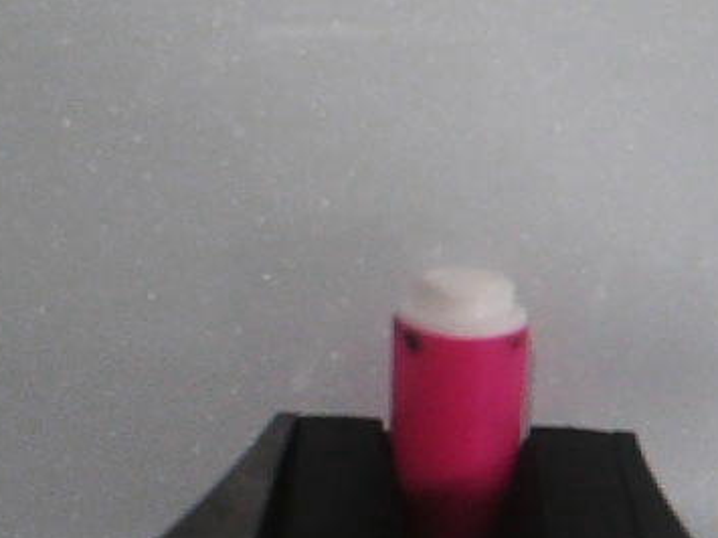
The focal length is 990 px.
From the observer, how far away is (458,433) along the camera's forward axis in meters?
0.102

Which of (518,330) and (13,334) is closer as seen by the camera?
(518,330)

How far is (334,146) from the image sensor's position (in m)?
0.138

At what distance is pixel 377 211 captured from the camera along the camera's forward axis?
0.456ft

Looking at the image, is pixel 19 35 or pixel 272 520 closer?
pixel 272 520

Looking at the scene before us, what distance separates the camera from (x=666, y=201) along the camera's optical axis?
13.6 cm

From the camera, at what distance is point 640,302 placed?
13.9cm

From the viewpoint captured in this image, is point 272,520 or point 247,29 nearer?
point 272,520

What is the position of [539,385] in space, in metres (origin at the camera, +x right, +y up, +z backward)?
(0.026, -0.017, -0.143)

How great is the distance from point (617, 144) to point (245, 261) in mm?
55

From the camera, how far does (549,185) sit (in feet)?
0.448

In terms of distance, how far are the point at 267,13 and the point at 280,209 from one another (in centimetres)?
2.6

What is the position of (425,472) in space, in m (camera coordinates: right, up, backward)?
(0.007, -0.021, -0.104)

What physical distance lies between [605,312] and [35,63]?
8.5 cm

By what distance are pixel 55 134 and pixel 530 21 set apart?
0.066 meters

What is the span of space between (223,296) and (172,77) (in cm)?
3.1

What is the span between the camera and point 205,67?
0.448 feet

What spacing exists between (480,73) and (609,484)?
0.198 feet

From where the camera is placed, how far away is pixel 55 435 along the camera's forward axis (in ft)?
0.488

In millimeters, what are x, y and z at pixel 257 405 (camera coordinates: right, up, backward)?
(-15, -20, -146)

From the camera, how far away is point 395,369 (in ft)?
0.345
